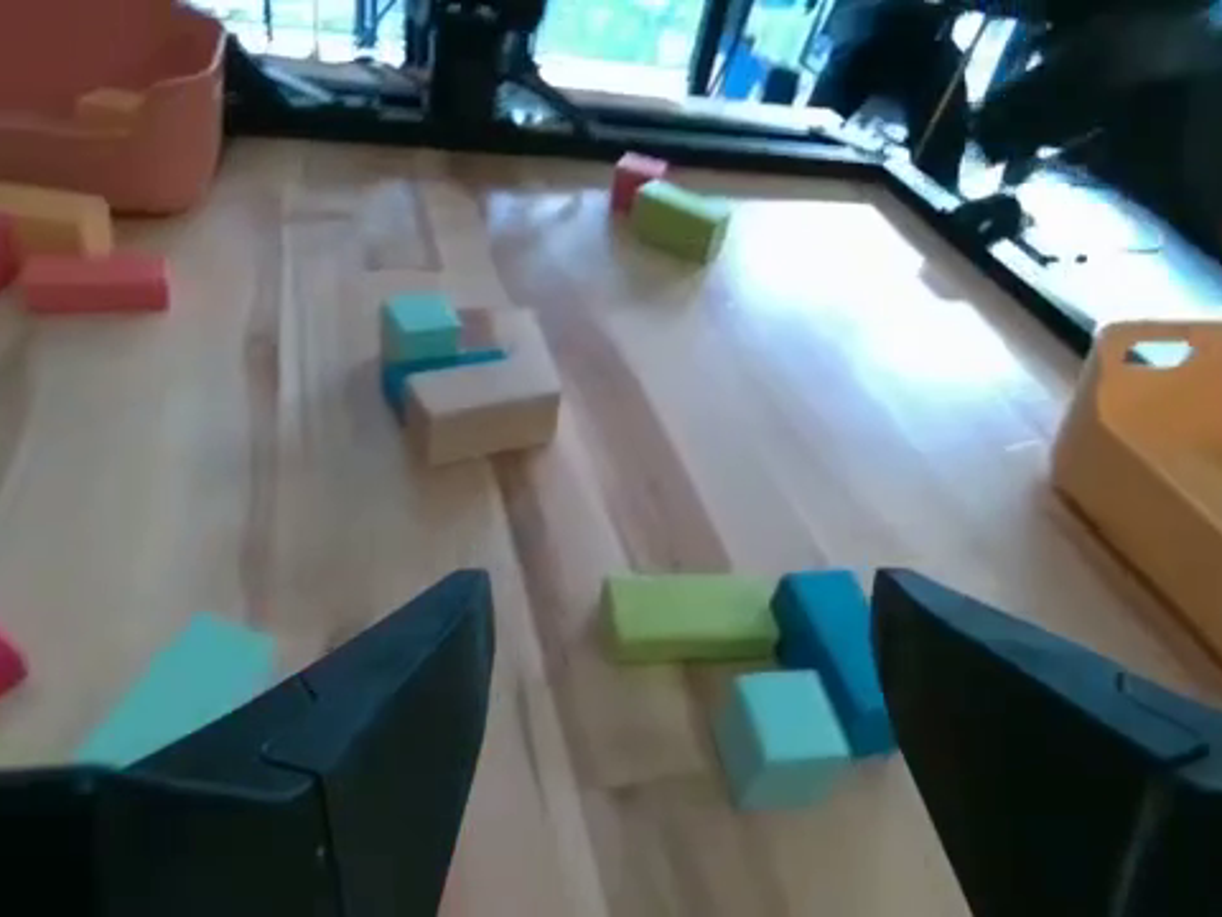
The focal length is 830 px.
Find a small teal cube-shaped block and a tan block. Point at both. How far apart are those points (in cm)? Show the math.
Small teal cube-shaped block: pixel (782, 742), depth ≈ 24.7 cm
Tan block: pixel (64, 217), depth ≈ 39.1 cm
Gap in the image plane ≈ 37.0 cm
Depth gap = 39.1 - 24.7 = 14.4 cm
Distance = sqrt(gap in the image plane^2 + depth gap^2) = sqrt(37.0^2 + 14.4^2) = 39.7 cm
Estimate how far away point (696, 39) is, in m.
2.545
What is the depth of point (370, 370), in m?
0.394
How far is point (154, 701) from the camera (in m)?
0.233
